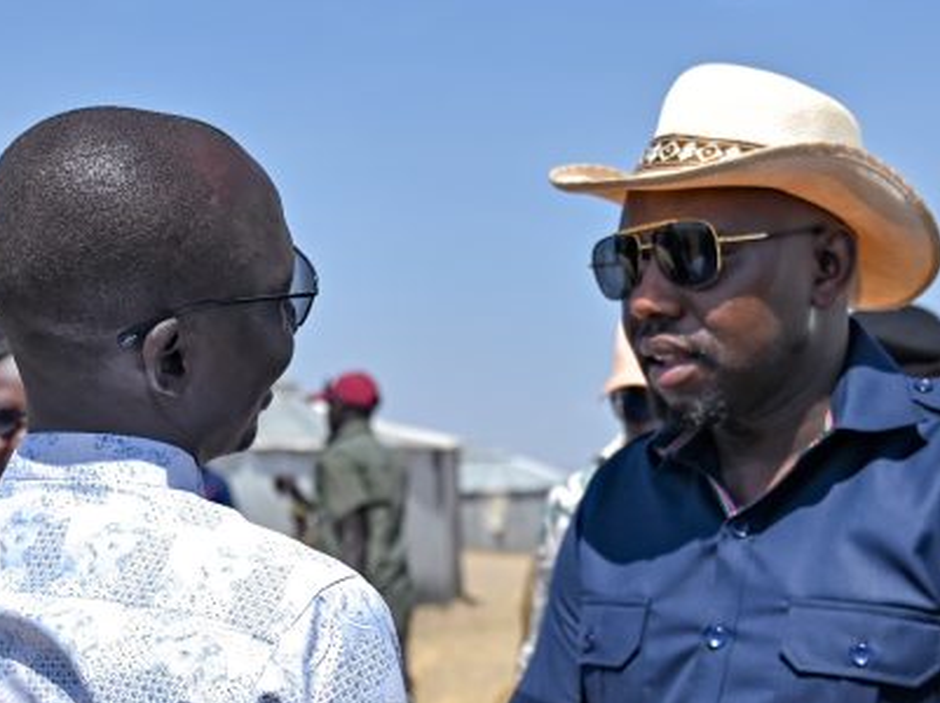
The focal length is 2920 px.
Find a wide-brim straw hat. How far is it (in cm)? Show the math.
Pixel: (781, 158)
Opposite edges: (662, 120), (938, 235)
Apparent size = sqrt((938 - 662)**2 + (235 - 120)**2) = 299 px
Real size ~ 25.9 cm
Depth = focal length * real size / apparent size = 2920 * 25.9 / 299 = 252.9 cm
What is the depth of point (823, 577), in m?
2.371
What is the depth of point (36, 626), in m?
1.760
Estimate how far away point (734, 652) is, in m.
2.393
